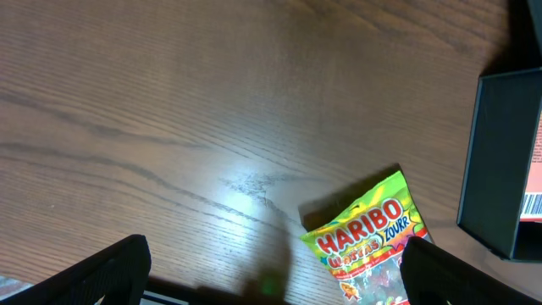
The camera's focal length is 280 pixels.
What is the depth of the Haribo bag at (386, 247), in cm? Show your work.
Physical size ~ 12.4 cm
Endpoints: (339, 280), (423, 223)
Size in pixels = sqrt((423 - 339)**2 + (280 - 223)**2) = 102 px
Depth = focal length * physical size / size in pixels = 280 * 12.4 / 102 = 34.0 cm
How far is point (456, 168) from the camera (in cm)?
32.8
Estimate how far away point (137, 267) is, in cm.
8.9
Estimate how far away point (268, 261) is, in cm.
36.6
